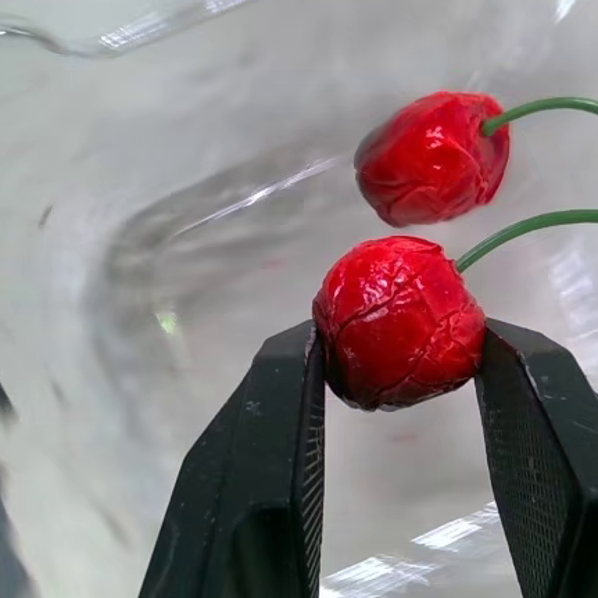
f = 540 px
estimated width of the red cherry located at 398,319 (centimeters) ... 2.6
